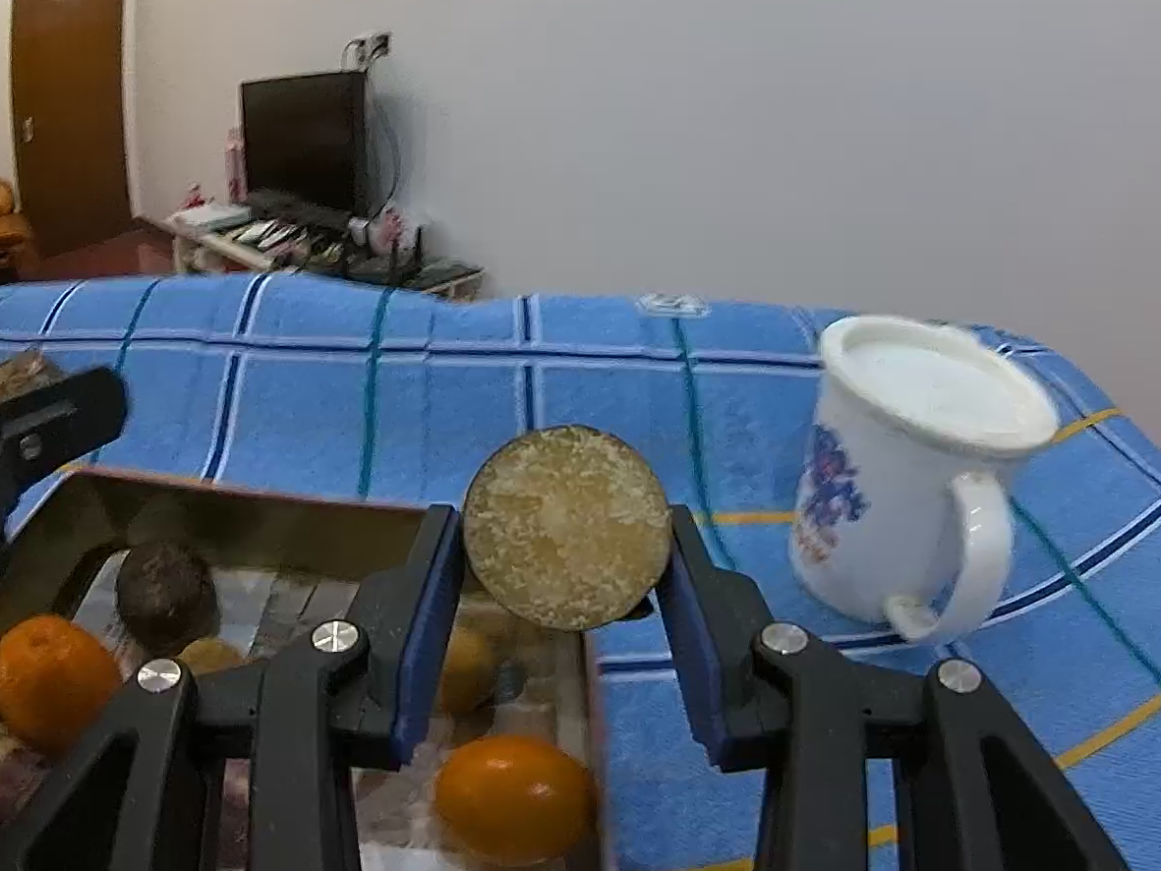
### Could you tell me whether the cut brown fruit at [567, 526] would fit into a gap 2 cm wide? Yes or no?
no

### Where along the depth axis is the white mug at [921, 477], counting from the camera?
approximately 16.6 cm

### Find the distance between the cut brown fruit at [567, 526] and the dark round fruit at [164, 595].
approximately 15.4 cm

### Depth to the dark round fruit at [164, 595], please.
approximately 16.2 cm

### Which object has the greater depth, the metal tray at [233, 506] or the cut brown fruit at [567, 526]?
the metal tray

